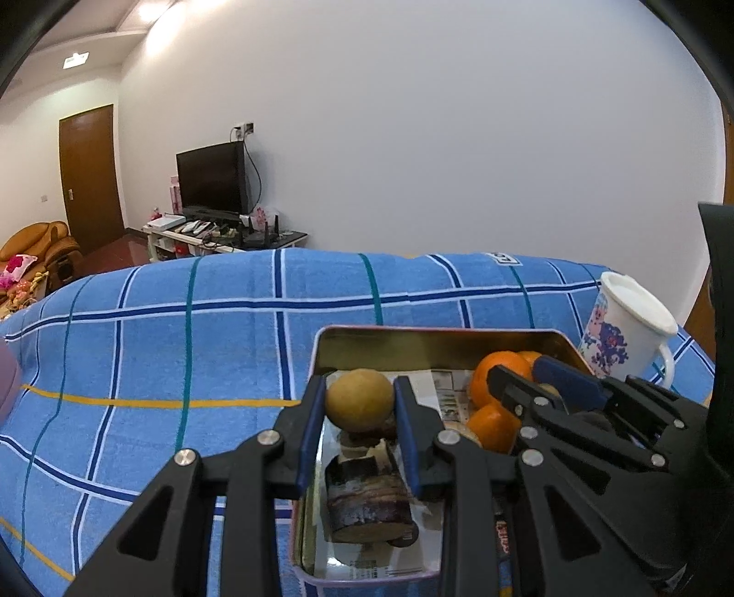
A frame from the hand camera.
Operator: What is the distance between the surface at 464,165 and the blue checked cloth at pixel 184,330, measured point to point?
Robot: 111.0 centimetres
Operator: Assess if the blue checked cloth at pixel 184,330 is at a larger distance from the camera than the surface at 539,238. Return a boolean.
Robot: False
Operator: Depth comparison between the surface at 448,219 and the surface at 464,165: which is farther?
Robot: The surface at 448,219
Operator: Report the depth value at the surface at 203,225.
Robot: 154.8 centimetres
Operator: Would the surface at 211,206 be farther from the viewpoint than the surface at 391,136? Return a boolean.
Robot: True
